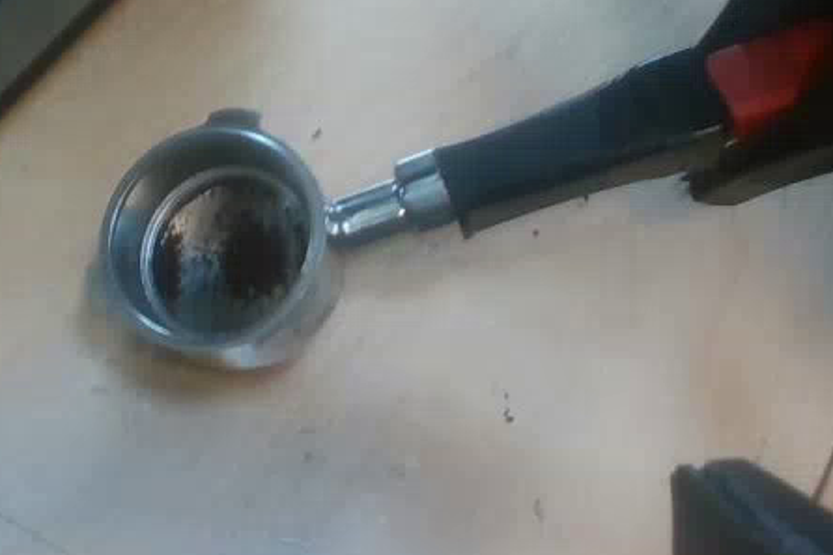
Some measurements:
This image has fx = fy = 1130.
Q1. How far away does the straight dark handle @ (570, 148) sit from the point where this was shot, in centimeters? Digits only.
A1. 28.7

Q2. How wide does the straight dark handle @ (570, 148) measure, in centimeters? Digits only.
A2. 2.4

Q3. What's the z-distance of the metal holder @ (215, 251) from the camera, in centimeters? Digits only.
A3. 31.6

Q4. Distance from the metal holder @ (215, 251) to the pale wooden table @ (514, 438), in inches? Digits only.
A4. 3.8

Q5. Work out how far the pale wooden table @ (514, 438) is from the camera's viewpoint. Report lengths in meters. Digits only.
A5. 0.311

